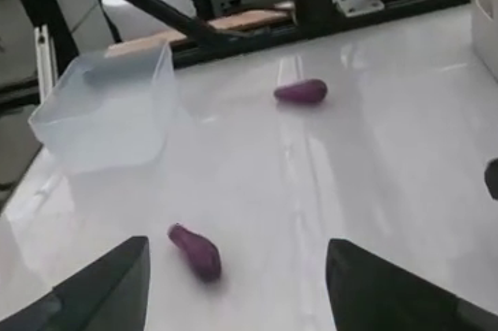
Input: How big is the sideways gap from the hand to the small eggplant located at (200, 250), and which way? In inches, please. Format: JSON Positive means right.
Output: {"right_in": -0.4}
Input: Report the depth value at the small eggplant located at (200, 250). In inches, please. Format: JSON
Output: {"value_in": 11.9}
